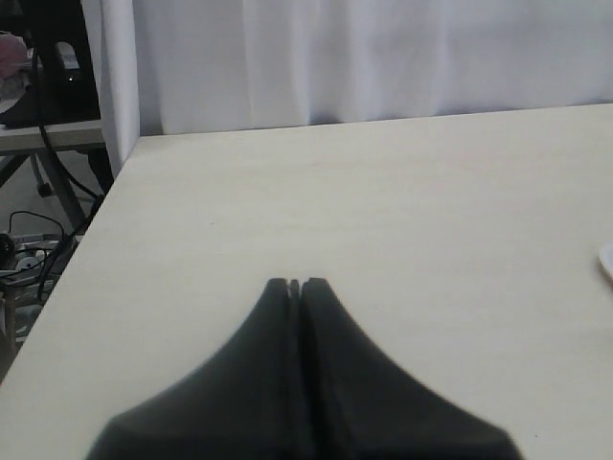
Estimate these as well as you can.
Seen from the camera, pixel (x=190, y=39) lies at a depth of 24.2 in.
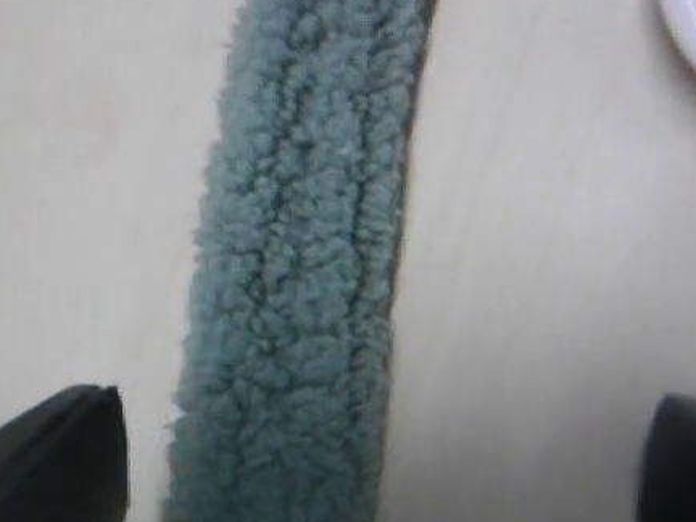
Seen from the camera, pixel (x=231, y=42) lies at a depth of 6.2 in.
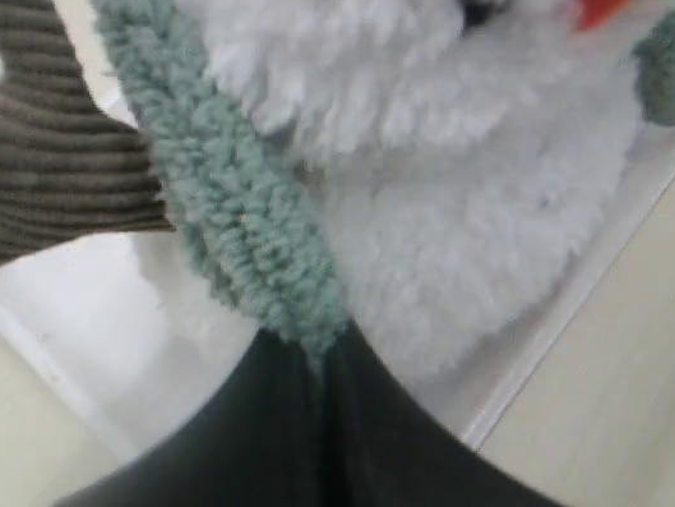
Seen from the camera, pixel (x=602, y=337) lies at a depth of 8.8 in.
